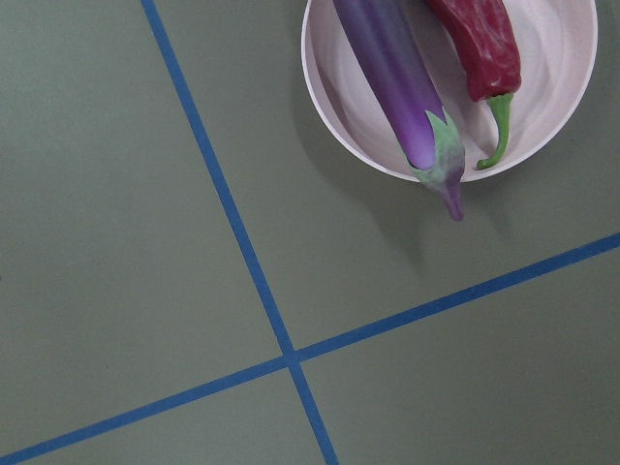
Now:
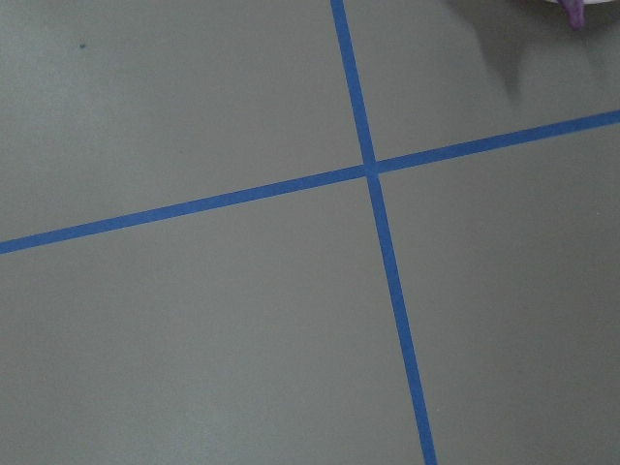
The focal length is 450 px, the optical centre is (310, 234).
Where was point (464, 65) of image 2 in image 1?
[365, 243]
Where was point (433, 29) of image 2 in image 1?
[327, 212]
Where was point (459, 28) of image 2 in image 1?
[353, 207]
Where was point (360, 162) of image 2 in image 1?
[279, 354]
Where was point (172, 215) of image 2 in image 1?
[110, 429]
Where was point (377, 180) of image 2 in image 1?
[299, 369]
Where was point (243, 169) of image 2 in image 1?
[168, 375]
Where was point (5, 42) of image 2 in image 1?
out of view
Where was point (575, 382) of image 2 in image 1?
out of view
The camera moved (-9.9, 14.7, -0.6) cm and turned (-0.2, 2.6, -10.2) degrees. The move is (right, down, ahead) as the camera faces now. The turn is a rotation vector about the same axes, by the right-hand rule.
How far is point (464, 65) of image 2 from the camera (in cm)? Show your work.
Same point in image 1: (365, 243)
Lens distortion: small
With the camera's turn undone = (365, 243) rotated by (0.2, -2.6, 10.2) degrees = (342, 249)
Shift in y = 249 - 65 = 184 px
Pixels from centre = 249 - 234 = 15 px
Depth = (focal length * move down - pixels from centre * move ahead) / shift = (450 * 14.7 - 15 * (-0.6)) / 184 = (6615 - (-9)) / 184 = 6624 / 184 = 36.0 cm
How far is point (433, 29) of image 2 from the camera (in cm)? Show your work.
Same point in image 1: (327, 212)
Lens distortion: small
With the camera's turn undone = (327, 212) rotated by (0.2, -2.6, 10.2) degrees = (310, 212)
Shift in y = 212 - 29 = 183 px
Pixels from centre = 212 - 234 = -22 px
Depth = (focal length * move down - pixels from centre * move ahead) / shift = (450 * 14.7 - (-22) * (-0.6)) / 183 = (6615 - 13.2) / 183 = 6601.8 / 183 = 36.1 cm
